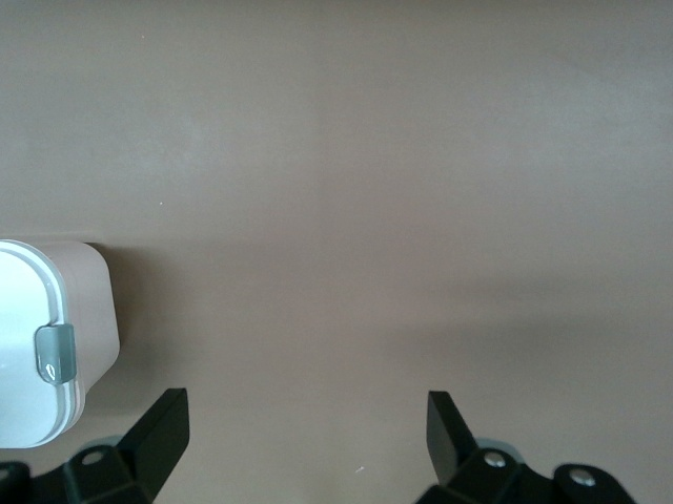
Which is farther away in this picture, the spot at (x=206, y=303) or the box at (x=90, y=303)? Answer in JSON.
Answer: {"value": "spot at (x=206, y=303)"}
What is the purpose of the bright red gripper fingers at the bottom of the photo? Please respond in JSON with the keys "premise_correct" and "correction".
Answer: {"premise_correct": false, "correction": "The gripper fingers at the bottom of the photo are black, not bright red."}
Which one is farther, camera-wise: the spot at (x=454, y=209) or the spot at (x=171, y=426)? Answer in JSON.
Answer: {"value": "spot at (x=454, y=209)"}
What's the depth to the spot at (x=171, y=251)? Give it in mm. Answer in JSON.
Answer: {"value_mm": 573}
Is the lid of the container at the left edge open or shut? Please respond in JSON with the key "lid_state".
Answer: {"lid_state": "shut"}
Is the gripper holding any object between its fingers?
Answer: No, it is empty.
